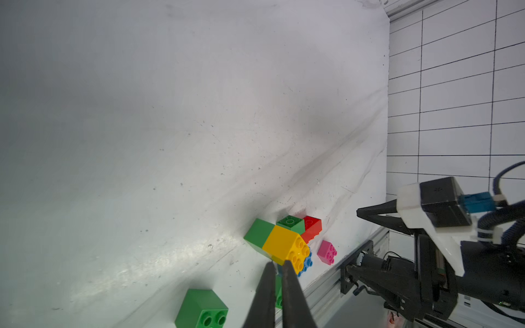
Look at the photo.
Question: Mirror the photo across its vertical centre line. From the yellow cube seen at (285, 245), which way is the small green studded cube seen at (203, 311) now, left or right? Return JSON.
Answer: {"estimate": "right"}

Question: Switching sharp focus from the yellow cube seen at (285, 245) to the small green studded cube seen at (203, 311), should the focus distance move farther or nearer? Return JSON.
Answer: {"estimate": "nearer"}

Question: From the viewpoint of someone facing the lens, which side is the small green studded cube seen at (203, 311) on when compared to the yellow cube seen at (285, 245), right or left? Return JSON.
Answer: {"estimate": "right"}

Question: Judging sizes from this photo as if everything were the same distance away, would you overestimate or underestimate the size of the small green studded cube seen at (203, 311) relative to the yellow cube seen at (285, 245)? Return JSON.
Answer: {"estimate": "overestimate"}

